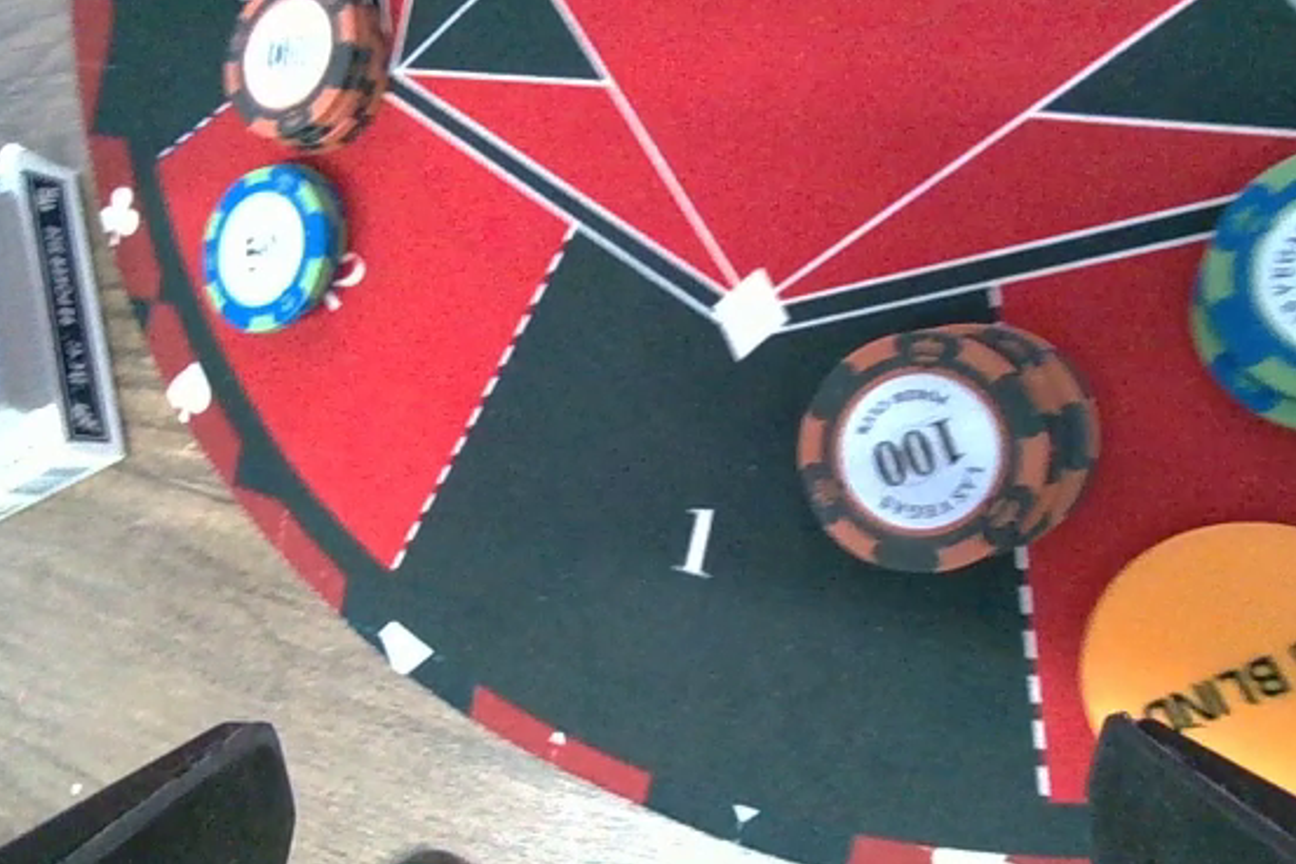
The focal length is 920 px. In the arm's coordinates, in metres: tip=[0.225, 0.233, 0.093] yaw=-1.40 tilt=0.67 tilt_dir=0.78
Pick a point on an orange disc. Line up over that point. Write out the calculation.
Orange disc: at (1269, 639)
Where the gripper would land: (863, 673)
Offset right in the picture ≈ 0.063 m
Offset up in the picture ≈ 0.010 m
Picture right, in the arm's axes = (cos(yaw), sin(yaw)) = (cos(-1.40), sin(-1.40)) = (0.170, -0.985)
Picture up, in the arm's axes = (-sin(yaw), cos(yaw)) = (0.985, 0.170)
Move = offset right × picture right + offset up × picture up = 0.063 × (0.170, -0.985) + 0.010 × (0.985, 0.170) = (0.021, -0.060) m
Goal = tip + move = (0.225, 0.233) + (0.021, -0.060) = (0.246, 0.173) m
Distance to move = √(0.021² + (-0.060)²) = 0.064 m
Lined up already (within 0.02 m)? 0.064 ≥ 0.02, so no
